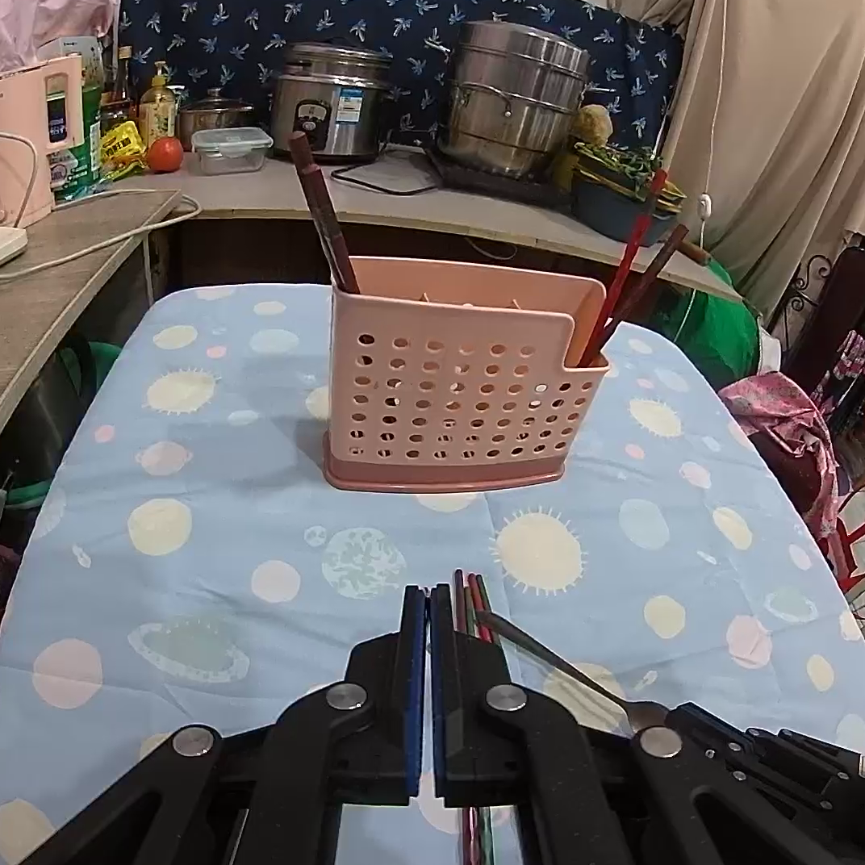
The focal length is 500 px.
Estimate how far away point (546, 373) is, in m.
0.301
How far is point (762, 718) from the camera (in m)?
0.256
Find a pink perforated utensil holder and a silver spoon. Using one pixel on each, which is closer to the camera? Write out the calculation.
Pink perforated utensil holder: at (455, 388), depth ≈ 29.8 cm
Silver spoon: at (643, 712), depth ≈ 25.6 cm
Depths: 25.6 < 29.8
Closer to the camera: silver spoon
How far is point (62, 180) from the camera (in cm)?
54.3
